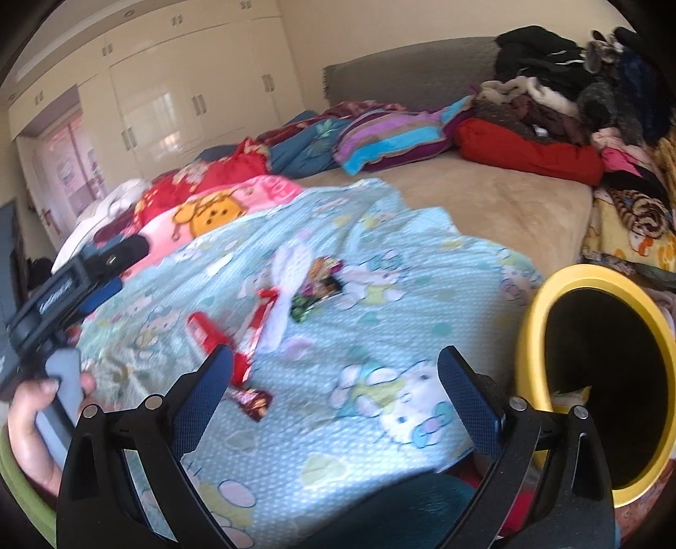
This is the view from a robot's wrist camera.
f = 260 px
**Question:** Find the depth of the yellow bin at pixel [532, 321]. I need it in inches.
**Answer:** Maybe 6.8 inches.

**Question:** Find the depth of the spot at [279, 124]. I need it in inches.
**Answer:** Maybe 101.4 inches.

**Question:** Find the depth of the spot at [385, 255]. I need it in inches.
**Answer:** Maybe 14.3 inches.

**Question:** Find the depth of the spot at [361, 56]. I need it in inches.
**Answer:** Maybe 63.5 inches.

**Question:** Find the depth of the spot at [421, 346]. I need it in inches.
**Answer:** Maybe 9.4 inches.

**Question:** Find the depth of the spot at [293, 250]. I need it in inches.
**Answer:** Maybe 13.1 inches.

